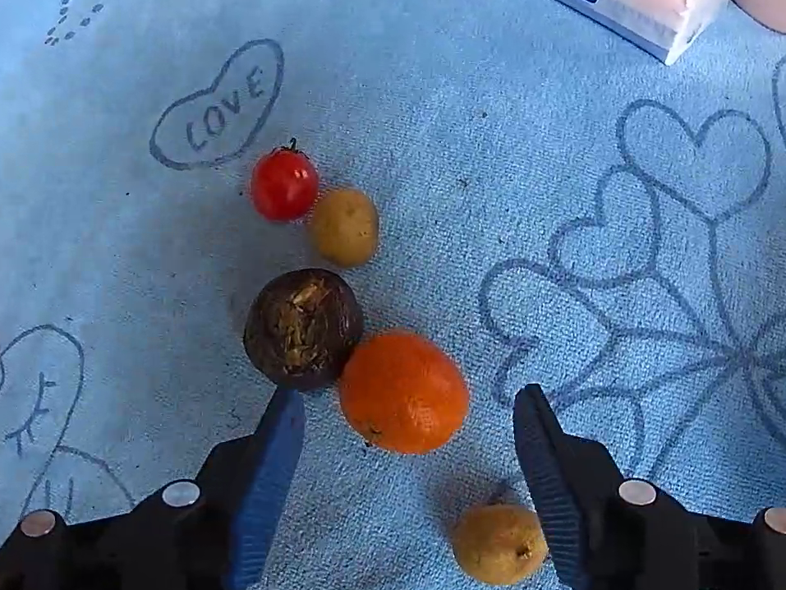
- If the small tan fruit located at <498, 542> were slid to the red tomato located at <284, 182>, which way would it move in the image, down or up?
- Up.
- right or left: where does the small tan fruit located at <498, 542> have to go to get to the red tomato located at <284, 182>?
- Left.
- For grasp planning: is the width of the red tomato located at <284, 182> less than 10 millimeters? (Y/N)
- N.
